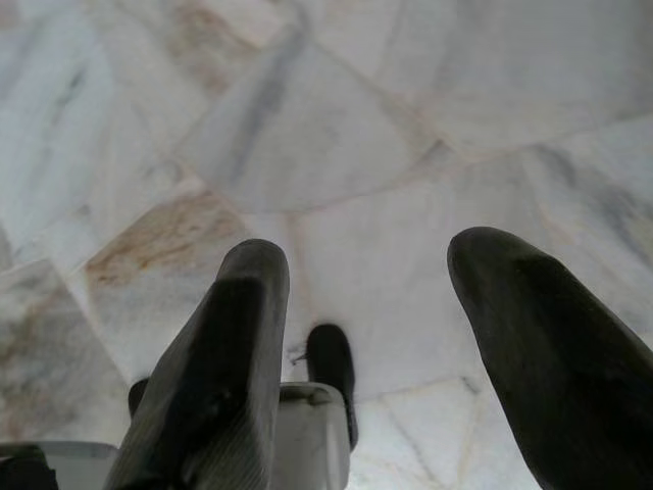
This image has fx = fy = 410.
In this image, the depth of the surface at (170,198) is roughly 0.69 m.
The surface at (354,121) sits 0.68 m from the camera.
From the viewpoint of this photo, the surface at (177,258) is 0.68 m away.
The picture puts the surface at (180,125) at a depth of 0.71 m.
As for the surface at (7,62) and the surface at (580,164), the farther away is the surface at (7,62).
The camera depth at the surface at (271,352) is 0.07 m.
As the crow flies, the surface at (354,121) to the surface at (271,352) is 0.65 m.
